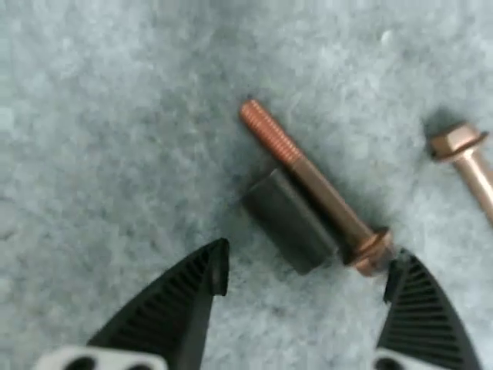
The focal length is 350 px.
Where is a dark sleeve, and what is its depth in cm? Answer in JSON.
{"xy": [289, 223], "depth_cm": 11.1}
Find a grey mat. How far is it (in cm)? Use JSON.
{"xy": [92, 116], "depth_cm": 12.1}
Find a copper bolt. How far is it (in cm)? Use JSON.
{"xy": [308, 179], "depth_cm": 11.8}
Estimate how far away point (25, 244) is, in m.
0.115
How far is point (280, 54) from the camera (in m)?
0.129
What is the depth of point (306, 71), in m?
0.129
